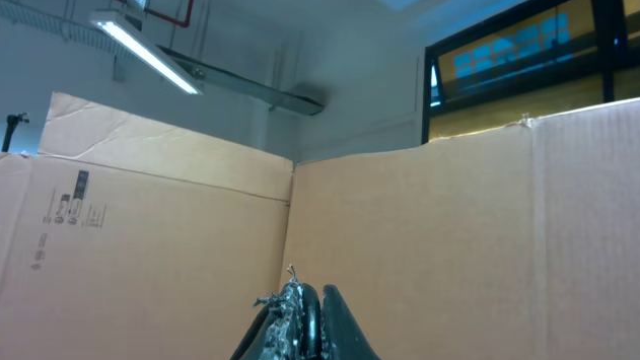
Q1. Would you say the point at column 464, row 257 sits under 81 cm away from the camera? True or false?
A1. true

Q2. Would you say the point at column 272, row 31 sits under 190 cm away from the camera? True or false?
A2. false

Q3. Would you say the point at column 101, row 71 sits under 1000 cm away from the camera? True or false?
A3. true

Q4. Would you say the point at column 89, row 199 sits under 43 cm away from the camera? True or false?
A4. false

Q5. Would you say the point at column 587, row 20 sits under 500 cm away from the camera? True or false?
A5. true

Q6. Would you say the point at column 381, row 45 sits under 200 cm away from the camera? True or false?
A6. false

